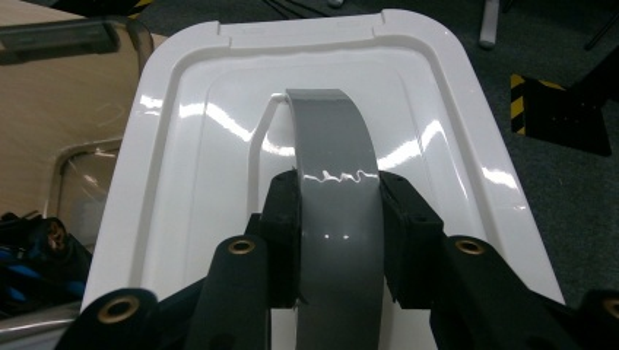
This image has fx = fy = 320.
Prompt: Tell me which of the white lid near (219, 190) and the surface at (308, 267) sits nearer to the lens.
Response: surface at (308, 267)

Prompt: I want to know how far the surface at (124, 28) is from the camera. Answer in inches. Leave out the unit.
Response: 10.3

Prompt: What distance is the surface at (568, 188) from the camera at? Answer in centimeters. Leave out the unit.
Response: 109.7

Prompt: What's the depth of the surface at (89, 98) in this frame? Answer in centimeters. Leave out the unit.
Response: 37.6

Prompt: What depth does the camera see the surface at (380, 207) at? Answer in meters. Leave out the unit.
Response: 0.090

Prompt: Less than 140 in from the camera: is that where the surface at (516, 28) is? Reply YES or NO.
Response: YES.

